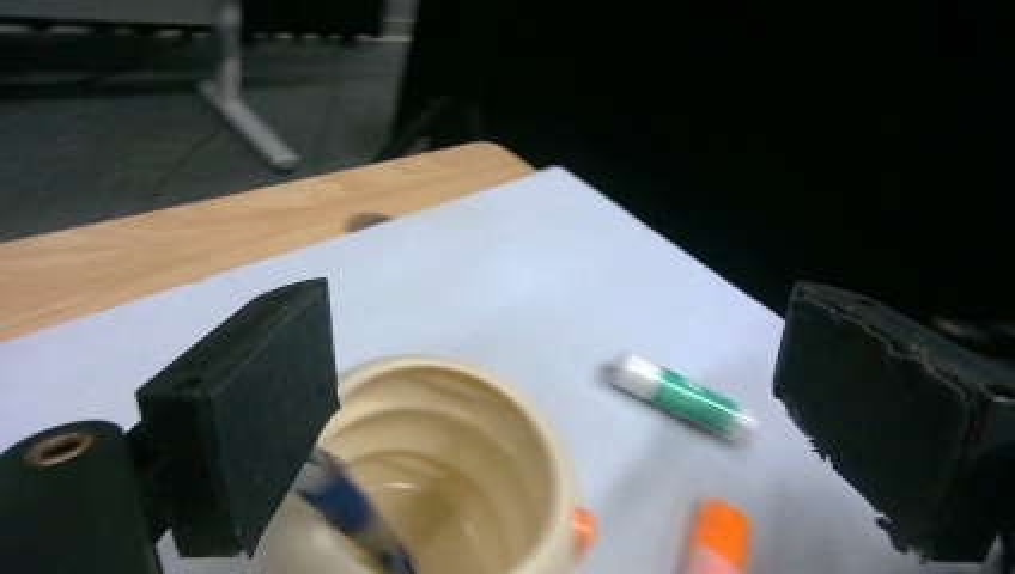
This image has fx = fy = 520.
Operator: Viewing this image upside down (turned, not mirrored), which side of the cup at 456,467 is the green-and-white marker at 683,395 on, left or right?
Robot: Left
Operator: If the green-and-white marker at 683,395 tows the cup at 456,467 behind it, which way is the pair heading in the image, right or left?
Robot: Right
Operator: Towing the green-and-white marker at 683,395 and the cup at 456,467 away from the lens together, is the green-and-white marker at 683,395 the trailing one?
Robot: No
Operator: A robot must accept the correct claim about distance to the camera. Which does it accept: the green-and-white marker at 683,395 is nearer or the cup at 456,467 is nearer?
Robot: The cup is nearer
